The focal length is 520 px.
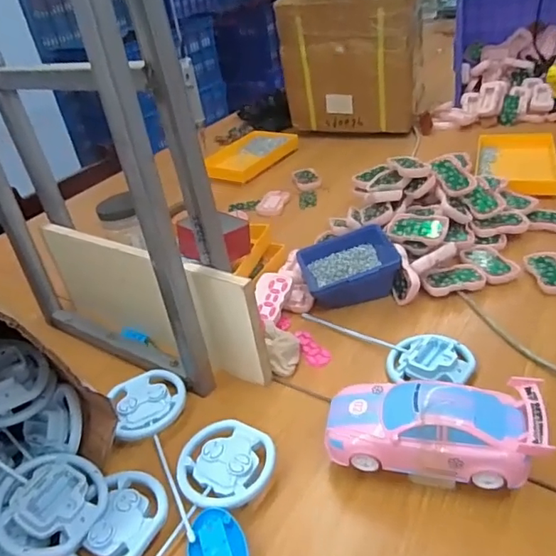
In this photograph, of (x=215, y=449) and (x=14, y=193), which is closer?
(x=215, y=449)

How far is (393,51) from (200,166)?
0.787 metres

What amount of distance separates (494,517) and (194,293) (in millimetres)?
390

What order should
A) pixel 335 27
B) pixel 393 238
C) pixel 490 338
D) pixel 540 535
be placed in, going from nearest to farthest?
pixel 540 535
pixel 490 338
pixel 393 238
pixel 335 27

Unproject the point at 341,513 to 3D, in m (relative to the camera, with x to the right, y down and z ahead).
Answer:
(0.063, 0.232, 0.526)

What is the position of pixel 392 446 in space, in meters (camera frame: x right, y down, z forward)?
(0.108, 0.158, 0.499)

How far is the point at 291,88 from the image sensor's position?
4.235 feet

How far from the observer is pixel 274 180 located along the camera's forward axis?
116.2 cm

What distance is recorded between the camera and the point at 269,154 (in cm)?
126.1

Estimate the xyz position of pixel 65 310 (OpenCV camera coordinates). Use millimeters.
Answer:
(-336, 49, 824)

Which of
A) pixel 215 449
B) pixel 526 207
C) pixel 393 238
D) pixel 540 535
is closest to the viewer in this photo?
pixel 540 535

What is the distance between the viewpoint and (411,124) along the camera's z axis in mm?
1272

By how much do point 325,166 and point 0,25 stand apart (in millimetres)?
704

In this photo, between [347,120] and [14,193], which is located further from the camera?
[347,120]

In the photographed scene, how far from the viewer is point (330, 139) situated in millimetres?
1320

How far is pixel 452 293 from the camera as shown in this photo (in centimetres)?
75.2

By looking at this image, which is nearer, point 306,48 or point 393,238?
point 393,238

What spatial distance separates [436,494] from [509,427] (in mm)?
101

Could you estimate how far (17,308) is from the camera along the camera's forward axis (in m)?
0.874

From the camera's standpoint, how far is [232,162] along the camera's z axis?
1228mm

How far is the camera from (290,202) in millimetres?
1061

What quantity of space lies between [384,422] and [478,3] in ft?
3.857

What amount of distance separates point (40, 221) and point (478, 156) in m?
0.813
